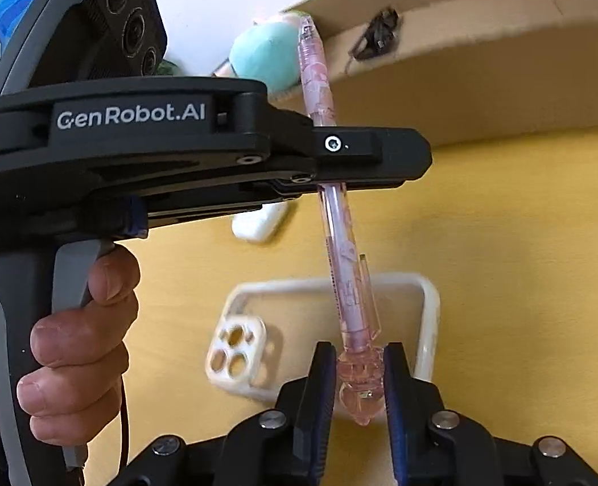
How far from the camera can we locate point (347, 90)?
0.624 ft

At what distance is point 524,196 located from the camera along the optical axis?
0.173m

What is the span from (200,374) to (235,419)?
6.0cm

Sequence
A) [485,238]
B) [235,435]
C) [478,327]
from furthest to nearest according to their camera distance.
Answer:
[485,238], [478,327], [235,435]

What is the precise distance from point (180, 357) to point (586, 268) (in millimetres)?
303

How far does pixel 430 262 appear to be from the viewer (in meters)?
0.190

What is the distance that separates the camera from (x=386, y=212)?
233mm

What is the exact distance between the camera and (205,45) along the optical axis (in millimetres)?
1116

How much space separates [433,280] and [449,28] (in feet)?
1.071

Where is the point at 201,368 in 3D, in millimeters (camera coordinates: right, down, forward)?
(-80, 97, 258)

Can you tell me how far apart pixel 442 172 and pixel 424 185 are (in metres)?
0.016

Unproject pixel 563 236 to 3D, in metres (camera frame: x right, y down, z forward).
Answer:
(0.138, -0.005, 0.145)

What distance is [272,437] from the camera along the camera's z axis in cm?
7.2

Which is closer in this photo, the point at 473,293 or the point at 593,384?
the point at 593,384

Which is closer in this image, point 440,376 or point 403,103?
point 440,376

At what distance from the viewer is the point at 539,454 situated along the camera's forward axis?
52 millimetres

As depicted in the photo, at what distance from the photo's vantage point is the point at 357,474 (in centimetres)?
14.4

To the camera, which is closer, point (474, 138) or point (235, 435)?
point (235, 435)

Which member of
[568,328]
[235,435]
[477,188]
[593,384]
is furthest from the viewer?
[477,188]

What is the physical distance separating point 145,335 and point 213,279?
111mm

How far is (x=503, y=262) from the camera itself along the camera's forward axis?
161 mm

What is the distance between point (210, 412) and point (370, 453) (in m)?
0.128

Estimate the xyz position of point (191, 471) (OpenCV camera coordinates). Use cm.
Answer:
(-2.7, 5.0, 6.4)
